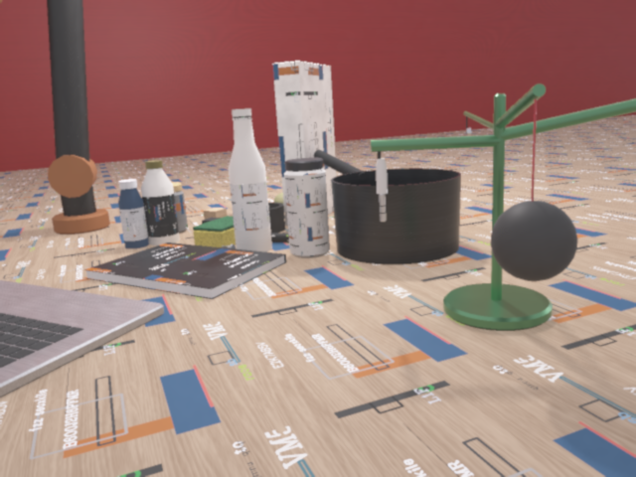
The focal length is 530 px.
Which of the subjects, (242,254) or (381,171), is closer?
(381,171)

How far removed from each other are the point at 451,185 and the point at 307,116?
372 mm

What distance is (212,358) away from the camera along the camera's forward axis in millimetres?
508

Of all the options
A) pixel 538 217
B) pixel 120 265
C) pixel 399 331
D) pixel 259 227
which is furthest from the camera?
pixel 259 227

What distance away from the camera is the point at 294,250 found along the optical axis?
0.83 m

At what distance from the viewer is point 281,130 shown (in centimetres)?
102.1

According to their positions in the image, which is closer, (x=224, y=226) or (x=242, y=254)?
(x=242, y=254)

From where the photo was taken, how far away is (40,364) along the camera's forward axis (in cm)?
49.1

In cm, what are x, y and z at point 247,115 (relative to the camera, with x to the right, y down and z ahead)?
(-11.0, -19.3, 83.9)

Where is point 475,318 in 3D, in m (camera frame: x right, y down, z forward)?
(0.158, 0.080, 0.533)

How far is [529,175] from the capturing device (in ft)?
5.05

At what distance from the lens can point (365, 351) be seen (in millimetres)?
503

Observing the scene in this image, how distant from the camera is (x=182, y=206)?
1055mm

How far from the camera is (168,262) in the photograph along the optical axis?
0.80 meters

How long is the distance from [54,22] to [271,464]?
103.0cm

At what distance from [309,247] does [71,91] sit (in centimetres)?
63.5

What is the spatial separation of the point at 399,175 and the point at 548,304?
42.6cm

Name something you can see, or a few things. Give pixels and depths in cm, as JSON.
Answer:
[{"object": "jar", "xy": [307, 208], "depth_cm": 80.2}, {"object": "plug", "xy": [382, 186], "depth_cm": 54.7}, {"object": "ball", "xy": [534, 240], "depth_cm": 41.0}, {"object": "book", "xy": [188, 268], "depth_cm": 76.1}]
